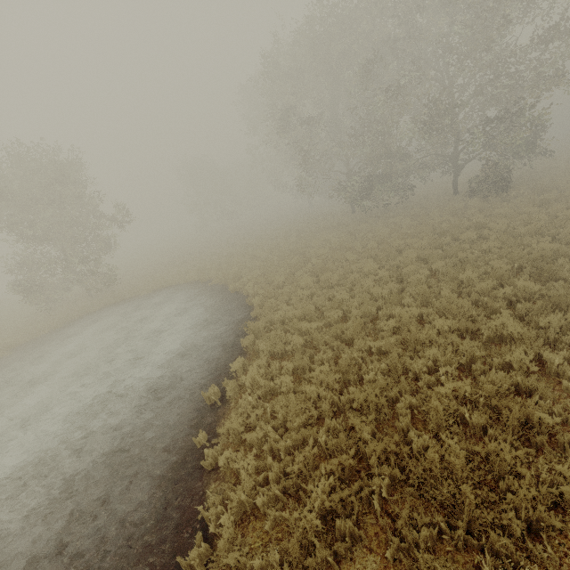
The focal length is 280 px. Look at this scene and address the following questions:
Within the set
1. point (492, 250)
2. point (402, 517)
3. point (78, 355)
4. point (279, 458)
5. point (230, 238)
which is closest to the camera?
point (402, 517)

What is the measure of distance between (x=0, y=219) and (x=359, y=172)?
27180 mm

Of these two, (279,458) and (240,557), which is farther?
(279,458)

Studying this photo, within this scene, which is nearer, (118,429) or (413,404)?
(413,404)

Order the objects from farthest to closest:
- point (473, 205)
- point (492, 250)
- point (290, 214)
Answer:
point (290, 214) → point (473, 205) → point (492, 250)

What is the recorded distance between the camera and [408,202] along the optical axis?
25375 millimetres

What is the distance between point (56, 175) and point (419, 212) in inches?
970

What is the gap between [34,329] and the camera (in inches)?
736

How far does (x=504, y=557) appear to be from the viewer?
3270mm

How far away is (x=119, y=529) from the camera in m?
4.99

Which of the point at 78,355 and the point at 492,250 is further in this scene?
the point at 78,355

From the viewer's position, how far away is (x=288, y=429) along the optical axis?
601cm

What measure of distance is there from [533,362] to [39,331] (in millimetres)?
24578

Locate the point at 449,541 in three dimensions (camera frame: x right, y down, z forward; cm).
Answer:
(211, 330, 366)

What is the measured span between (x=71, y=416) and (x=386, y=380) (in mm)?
9419

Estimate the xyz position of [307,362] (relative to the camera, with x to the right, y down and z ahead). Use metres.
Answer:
(0.58, 2.00, 7.32)

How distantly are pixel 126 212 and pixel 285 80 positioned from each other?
55.9ft

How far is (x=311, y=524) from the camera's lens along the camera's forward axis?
12.5 feet

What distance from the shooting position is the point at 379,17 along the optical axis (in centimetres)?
1867

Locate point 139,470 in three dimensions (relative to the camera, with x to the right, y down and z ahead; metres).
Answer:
(-3.11, 3.97, 6.09)

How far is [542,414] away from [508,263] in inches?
280

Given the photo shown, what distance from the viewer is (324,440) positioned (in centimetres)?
525
